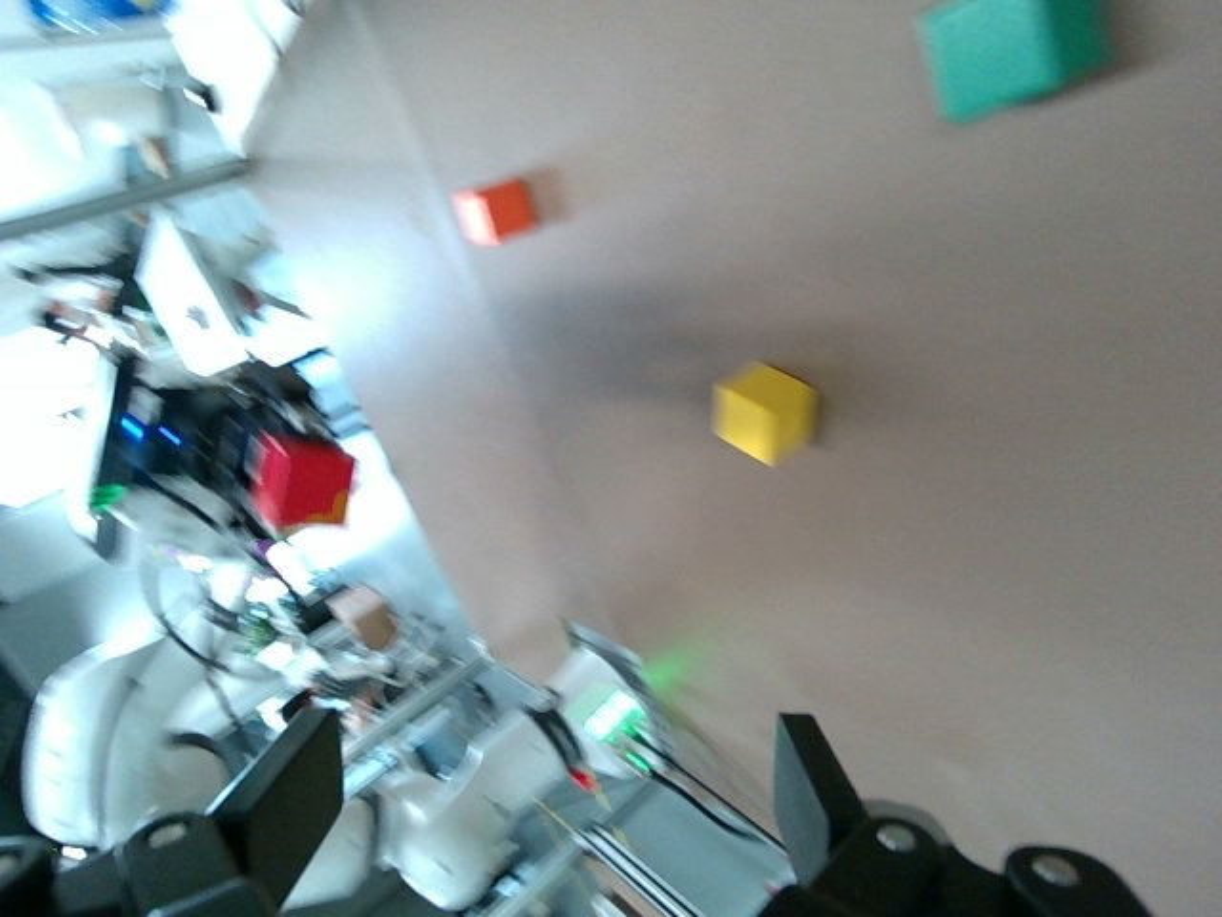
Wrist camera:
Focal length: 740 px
How wide does the hand have to open to take the yellow cube?
It measures about 8.3 centimeters.
For my lab report, what is the width of the red block at (x=499, y=211)?
Approximately 5.1 centimeters.
I want to know how far the red block at (x=499, y=211) is from the camera.
Looks like 70.7 centimeters.
